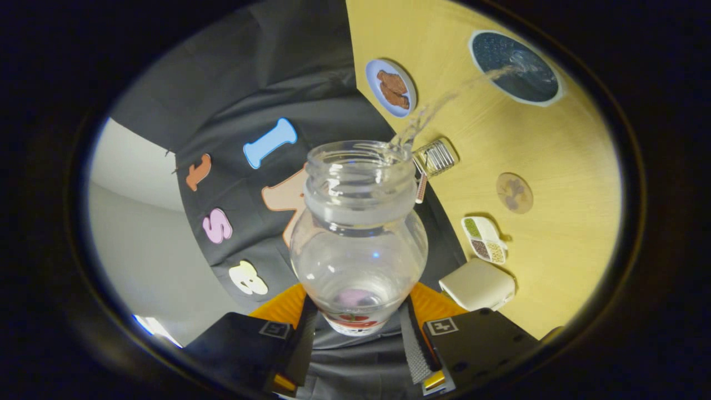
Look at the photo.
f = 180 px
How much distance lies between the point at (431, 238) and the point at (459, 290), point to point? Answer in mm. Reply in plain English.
The vector from the point at (431, 238) to the point at (459, 290) has a length of 373 millimeters.
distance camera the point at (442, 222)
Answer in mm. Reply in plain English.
The distance from the camera to the point at (442, 222) comes out to 713 millimeters.
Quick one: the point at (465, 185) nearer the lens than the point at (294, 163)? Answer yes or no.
Yes
